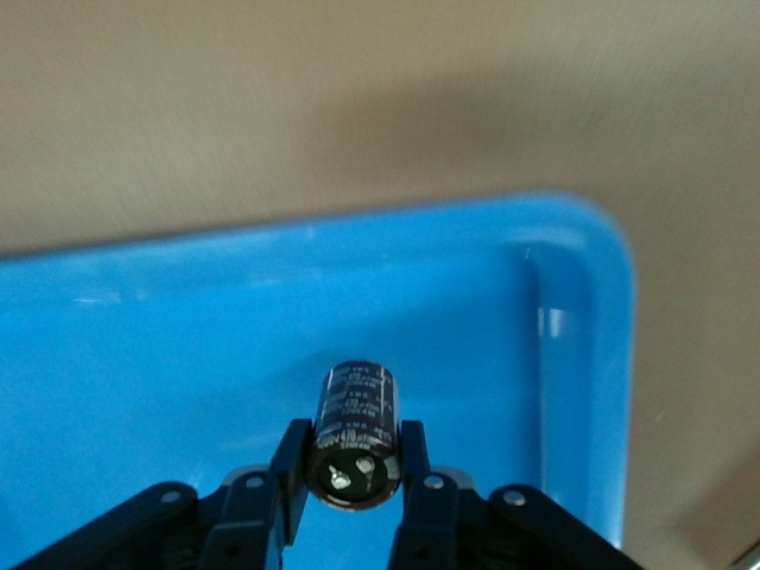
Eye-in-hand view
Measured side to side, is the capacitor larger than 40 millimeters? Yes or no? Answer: No
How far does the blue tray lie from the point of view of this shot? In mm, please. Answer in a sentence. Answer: It's 195 millimeters away.
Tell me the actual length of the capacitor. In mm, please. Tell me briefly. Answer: Approximately 51 millimeters.
